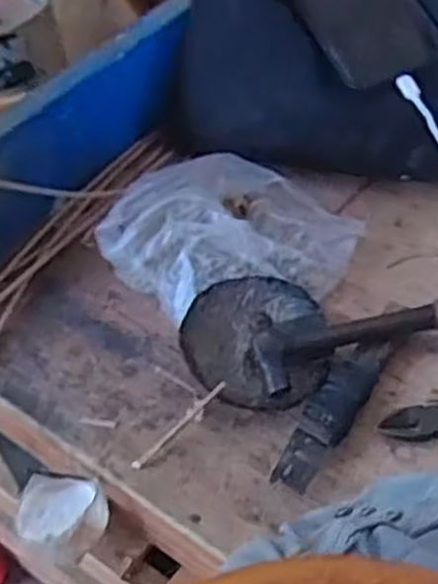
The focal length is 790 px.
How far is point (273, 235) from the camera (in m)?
0.526
